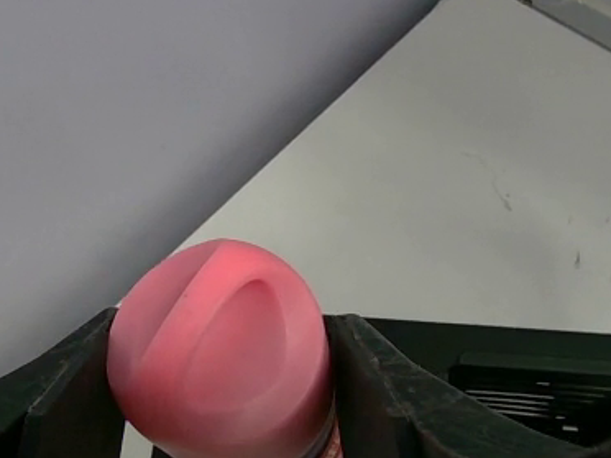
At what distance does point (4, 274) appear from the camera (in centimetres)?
32.9

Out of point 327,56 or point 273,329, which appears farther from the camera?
point 327,56

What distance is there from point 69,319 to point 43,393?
1.085ft

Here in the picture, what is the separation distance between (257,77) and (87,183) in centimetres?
12.4

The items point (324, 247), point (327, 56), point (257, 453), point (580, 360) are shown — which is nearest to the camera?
point (257, 453)

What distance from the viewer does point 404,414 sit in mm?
86

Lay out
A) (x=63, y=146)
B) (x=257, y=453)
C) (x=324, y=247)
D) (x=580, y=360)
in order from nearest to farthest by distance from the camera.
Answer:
(x=257, y=453) → (x=580, y=360) → (x=63, y=146) → (x=324, y=247)

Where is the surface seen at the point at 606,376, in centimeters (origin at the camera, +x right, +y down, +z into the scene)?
(10.2, 5.1, 22.4)

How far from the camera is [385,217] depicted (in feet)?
1.307

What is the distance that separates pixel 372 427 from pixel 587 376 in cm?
14.7

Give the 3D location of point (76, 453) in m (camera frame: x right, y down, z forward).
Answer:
(-0.038, 0.038, 0.103)

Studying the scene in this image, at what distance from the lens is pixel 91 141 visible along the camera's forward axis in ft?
1.047

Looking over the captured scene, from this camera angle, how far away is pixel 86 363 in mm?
110

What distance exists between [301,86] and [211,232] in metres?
0.119

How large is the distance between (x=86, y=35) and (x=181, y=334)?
206mm

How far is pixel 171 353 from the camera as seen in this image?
0.113 meters

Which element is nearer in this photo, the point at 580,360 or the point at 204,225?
the point at 580,360

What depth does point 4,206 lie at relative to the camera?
29.9cm

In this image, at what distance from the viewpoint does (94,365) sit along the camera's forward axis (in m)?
0.115

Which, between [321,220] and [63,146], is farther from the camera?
[321,220]

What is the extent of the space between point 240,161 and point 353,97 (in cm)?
8.7

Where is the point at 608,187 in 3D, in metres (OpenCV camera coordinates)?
(0.180, -0.024, 0.398)

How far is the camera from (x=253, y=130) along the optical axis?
0.426 m
